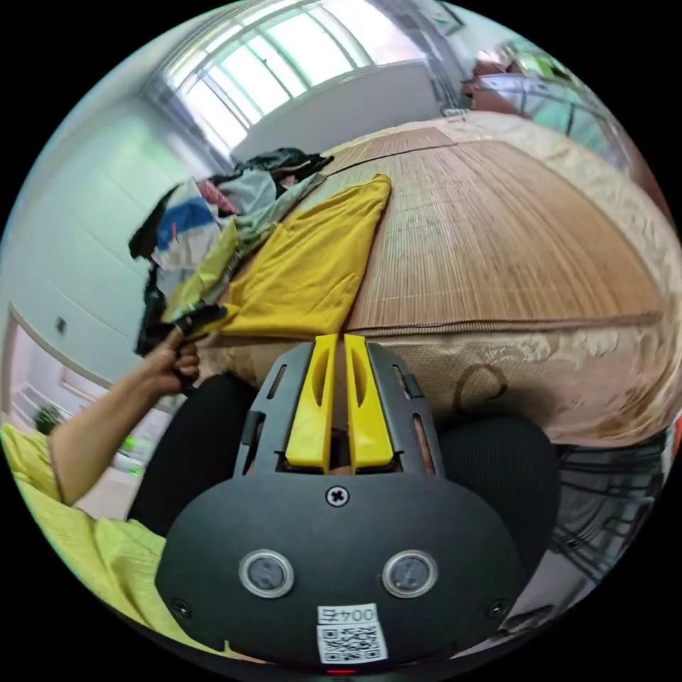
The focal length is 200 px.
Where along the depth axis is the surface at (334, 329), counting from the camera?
9.4 in
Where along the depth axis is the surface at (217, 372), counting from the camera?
16.2 in
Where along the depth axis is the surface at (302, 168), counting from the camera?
33.2 in
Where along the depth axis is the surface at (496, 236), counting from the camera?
8.3 in
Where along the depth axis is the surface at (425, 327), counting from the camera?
7.9 in
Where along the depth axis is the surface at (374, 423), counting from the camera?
2.8 in
